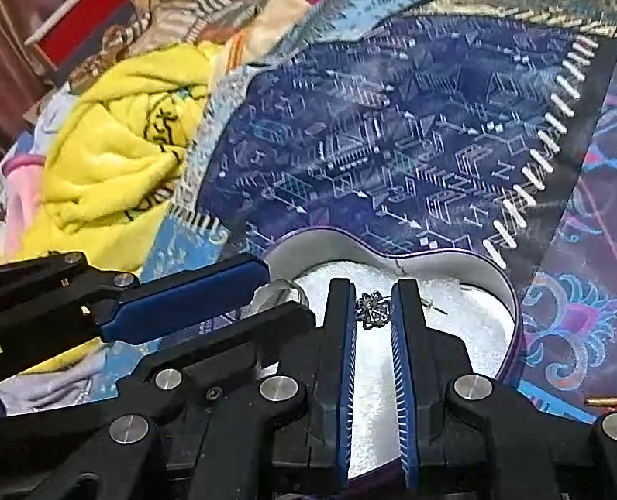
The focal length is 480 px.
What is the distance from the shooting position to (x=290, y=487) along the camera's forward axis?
0.239ft

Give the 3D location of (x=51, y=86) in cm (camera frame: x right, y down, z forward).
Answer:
(-94.5, -54.6, 147.9)

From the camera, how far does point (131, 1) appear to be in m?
1.01

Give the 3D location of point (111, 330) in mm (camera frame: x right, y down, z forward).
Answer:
(-61, 26, 139)

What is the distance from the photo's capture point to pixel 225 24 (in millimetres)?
718

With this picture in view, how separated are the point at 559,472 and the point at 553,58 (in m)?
0.20

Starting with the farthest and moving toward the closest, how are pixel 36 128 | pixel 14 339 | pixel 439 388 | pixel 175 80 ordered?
pixel 36 128 → pixel 175 80 → pixel 14 339 → pixel 439 388

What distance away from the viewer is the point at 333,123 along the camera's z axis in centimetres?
24.7

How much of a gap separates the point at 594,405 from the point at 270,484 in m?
0.13

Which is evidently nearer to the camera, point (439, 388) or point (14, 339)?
point (439, 388)

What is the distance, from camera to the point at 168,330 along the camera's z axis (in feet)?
0.50

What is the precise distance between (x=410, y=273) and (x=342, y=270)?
0.03 metres

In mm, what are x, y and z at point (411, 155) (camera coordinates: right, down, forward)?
(49, -45, 221)

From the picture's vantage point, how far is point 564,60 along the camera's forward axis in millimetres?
193

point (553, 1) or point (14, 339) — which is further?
point (553, 1)

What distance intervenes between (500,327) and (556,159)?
3.40 inches

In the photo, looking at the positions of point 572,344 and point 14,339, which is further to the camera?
point 572,344

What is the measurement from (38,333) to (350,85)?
0.20 metres

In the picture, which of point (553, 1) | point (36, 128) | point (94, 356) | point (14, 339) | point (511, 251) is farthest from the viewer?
point (36, 128)

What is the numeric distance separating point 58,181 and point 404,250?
1.356ft

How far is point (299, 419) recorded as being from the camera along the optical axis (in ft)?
0.26

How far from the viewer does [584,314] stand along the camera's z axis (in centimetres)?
16.0

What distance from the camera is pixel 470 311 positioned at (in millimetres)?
159
